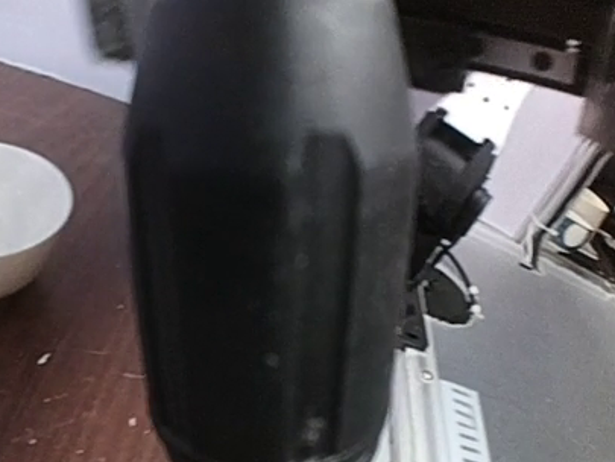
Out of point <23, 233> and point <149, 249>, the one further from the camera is point <23, 233>.
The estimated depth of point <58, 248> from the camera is 33 cm.
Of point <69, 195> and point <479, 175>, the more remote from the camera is point <479, 175>.
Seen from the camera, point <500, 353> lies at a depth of 45 cm.
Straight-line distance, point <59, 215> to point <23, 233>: 5 cm.
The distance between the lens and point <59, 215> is 28 cm.
